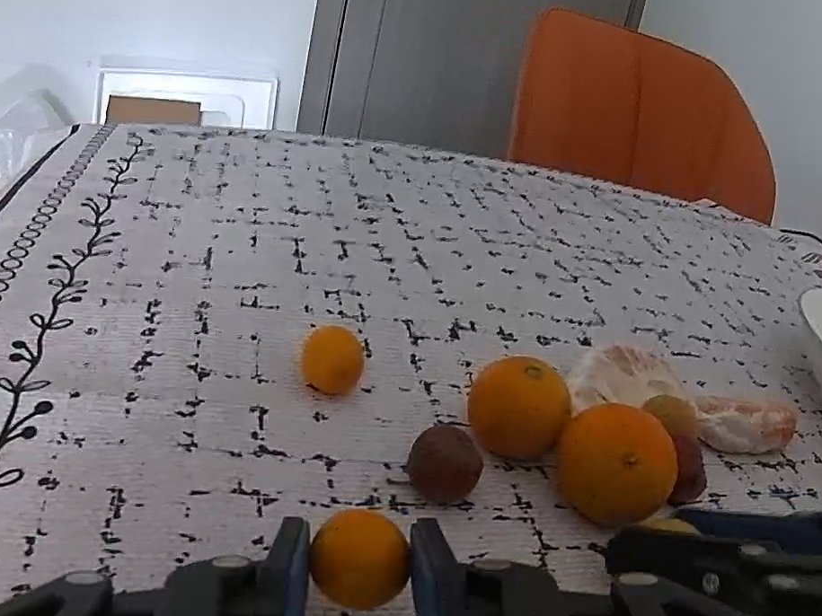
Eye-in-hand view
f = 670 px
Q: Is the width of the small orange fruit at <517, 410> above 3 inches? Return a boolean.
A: false
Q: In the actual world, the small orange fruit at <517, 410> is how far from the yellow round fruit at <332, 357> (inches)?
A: 2.7
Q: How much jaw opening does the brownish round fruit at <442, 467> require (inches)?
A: 1.0
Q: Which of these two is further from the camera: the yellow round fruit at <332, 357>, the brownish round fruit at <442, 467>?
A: yellow round fruit
